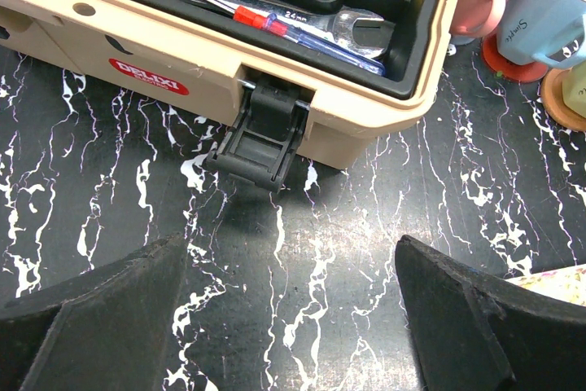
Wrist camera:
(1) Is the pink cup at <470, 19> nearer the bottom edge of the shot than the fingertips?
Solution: no
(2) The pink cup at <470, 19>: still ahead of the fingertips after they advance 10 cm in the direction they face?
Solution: yes
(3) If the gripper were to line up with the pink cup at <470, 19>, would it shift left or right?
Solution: right
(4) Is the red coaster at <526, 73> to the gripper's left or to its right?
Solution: right
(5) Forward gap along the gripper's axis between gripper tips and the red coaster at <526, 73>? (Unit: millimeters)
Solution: approximately 311 mm
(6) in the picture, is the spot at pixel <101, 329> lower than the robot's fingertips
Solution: yes
